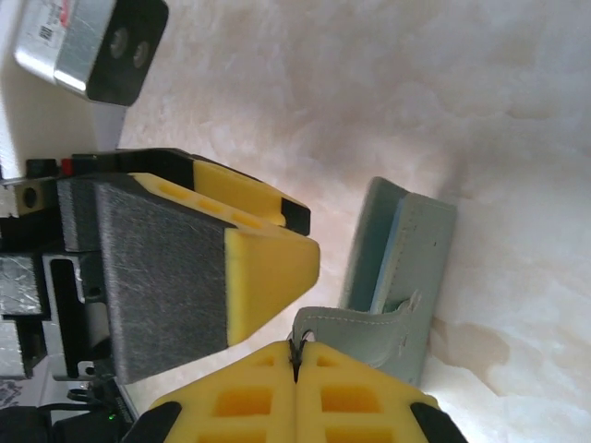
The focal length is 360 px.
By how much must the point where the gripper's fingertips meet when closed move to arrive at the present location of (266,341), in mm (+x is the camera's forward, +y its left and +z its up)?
(187, 23, -54)

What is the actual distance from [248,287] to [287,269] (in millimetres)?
15

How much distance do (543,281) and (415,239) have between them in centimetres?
6.9

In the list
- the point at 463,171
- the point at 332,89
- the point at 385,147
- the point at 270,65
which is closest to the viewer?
the point at 463,171

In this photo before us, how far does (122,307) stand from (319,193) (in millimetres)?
175

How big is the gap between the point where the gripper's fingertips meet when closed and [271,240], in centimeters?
3.4

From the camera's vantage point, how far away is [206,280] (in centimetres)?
9.9

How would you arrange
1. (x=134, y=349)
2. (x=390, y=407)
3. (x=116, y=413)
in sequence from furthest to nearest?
1. (x=116, y=413)
2. (x=134, y=349)
3. (x=390, y=407)

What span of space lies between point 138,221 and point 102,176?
0.018 metres

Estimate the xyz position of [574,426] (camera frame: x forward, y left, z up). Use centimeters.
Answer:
(14.9, -11.6, -8.4)

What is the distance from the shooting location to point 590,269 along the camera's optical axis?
5.90 inches

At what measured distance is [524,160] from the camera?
0.170 metres

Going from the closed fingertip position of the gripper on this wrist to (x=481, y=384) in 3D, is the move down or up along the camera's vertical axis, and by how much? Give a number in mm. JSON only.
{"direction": "down", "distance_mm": 42}

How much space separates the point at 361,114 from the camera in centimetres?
23.6

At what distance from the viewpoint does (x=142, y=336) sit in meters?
0.101

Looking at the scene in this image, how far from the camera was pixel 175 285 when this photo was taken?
0.098 metres

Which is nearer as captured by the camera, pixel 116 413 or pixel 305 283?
pixel 305 283

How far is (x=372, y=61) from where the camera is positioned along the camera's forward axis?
23.3 cm

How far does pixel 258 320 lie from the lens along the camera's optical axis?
10.7 centimetres

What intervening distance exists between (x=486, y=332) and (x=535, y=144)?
0.092 m

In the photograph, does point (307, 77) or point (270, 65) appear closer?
point (307, 77)

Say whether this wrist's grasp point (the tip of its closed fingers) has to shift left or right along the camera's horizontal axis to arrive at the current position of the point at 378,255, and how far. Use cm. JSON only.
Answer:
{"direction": "right", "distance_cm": 3.0}

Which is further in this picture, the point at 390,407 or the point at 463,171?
the point at 463,171

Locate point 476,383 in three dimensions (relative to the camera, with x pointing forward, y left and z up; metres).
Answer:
(0.176, -0.088, -0.077)

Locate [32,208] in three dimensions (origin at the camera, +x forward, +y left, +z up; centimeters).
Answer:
(10.6, 7.7, 0.5)

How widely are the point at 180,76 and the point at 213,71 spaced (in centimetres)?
6.9

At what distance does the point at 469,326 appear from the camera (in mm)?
180
